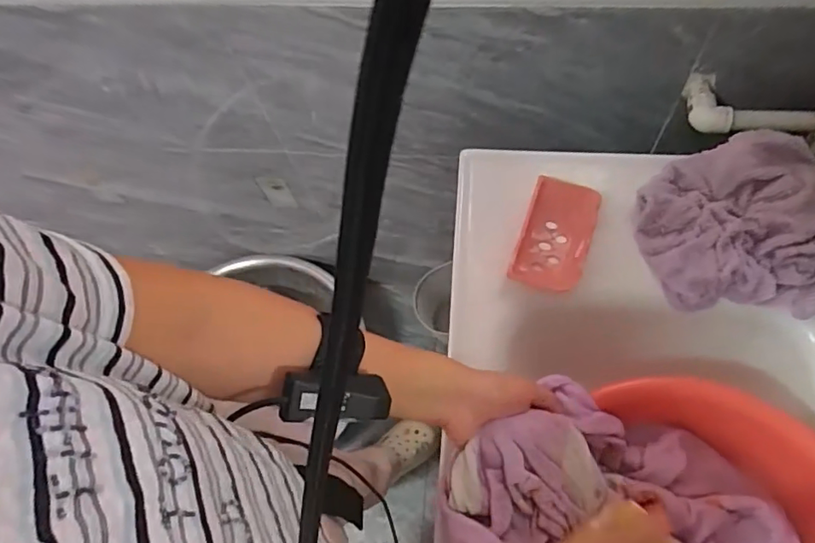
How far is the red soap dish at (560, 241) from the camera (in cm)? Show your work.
Edges: (573, 183), (538, 291)
True size ≈ 12.5 cm
Size in pixels = √((573 − 538)² + (291 − 183)²) = 114 px
Focal length ≈ 550 px
Depth = focal length × true size ÷ size in pixels = 550 × 12.5 ÷ 114 = 60.3 cm
